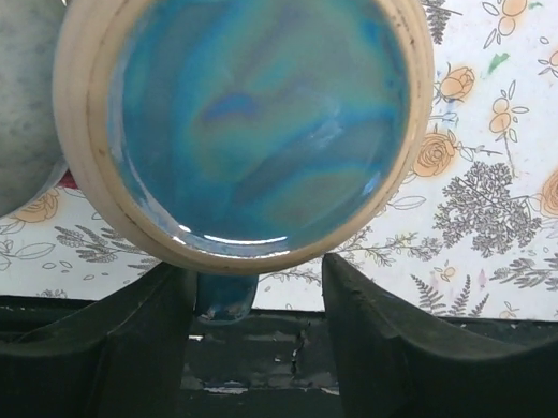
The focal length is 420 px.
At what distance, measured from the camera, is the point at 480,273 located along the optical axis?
29.2cm

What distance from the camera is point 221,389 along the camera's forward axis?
11.55 inches

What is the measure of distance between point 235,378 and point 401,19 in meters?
0.265

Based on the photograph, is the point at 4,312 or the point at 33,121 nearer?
the point at 33,121

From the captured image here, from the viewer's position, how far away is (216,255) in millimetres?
99

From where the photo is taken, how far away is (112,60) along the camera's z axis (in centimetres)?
7.6

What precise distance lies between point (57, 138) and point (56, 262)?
125mm

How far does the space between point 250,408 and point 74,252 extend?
17.6 centimetres

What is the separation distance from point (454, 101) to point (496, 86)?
0.96 inches

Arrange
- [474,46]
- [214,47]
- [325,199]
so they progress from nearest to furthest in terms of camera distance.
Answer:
[214,47] → [325,199] → [474,46]

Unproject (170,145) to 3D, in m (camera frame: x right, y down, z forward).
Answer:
(-0.022, -0.013, 0.086)

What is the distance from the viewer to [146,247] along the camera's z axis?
0.314 ft

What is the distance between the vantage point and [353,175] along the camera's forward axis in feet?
0.325

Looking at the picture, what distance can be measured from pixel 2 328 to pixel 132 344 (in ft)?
0.690

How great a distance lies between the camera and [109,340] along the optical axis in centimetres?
7.1

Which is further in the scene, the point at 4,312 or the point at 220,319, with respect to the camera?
the point at 4,312

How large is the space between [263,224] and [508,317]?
29.3cm

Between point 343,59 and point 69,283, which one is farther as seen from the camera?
point 69,283

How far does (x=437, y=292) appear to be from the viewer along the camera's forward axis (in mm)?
292

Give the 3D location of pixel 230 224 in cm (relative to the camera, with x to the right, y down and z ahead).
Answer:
(-1.1, 0.4, 9.7)

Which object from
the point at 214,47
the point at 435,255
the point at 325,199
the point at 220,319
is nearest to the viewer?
the point at 214,47

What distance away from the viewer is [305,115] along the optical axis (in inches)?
3.55

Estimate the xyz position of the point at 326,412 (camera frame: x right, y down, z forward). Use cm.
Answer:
(3.7, 15.7, 32.4)
